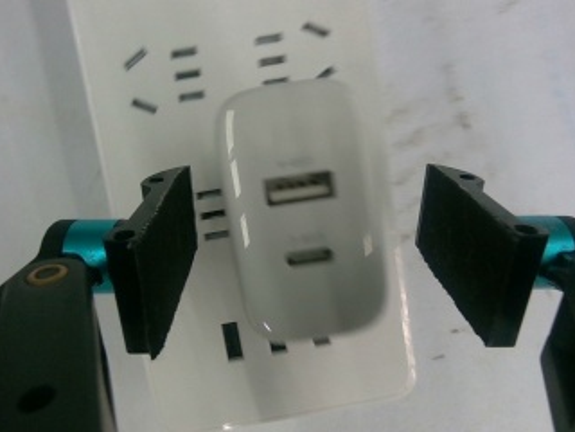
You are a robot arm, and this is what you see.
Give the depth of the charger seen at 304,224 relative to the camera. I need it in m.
0.110 m or so.
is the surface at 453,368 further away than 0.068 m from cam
Yes.
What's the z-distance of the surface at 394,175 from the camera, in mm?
Approximately 150 mm.
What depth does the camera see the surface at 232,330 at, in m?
0.122 m or so.
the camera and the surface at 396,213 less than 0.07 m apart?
No.
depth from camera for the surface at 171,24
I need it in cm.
About 11.2 cm from the camera.
